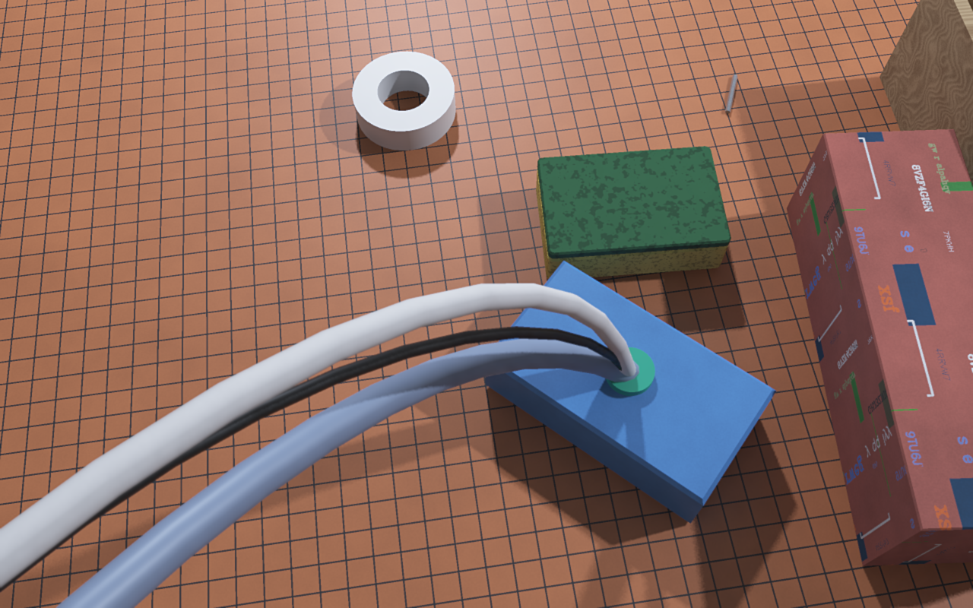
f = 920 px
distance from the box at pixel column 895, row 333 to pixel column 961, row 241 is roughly 6.5 cm
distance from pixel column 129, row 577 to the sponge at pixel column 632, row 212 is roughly 33.8 cm
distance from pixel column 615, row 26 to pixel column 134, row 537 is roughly 42.5 cm
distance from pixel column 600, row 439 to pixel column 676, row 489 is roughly 4.3 cm
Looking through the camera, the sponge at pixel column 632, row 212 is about 50.5 cm away.
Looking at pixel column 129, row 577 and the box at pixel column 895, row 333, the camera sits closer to pixel column 129, row 577.
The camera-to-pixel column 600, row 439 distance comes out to 44.5 cm.
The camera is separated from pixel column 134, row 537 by 45.8 cm.
